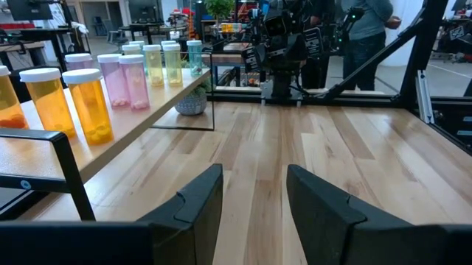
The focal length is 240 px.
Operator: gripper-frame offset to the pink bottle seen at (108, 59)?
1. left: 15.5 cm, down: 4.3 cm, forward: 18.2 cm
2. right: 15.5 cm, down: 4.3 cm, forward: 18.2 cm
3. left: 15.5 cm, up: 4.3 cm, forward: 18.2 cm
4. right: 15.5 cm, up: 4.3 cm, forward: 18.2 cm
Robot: 3
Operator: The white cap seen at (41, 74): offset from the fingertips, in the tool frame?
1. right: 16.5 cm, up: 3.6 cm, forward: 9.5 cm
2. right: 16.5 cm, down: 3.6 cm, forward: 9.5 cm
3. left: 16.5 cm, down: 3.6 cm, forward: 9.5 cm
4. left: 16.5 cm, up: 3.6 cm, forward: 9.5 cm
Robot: 4
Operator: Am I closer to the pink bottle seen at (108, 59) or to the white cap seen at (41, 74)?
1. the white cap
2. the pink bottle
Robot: 1
